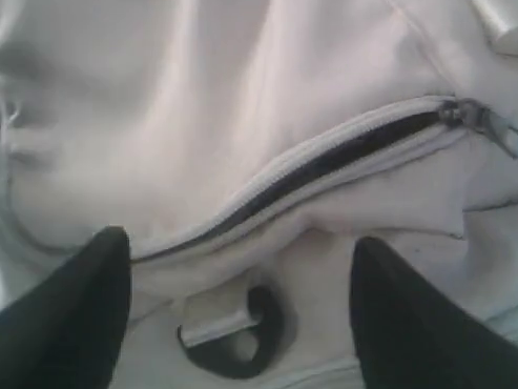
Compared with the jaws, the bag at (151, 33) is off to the left.
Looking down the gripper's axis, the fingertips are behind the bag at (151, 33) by 202 mm.
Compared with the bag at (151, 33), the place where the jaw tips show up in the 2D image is lower.
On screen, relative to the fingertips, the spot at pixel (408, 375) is lower.
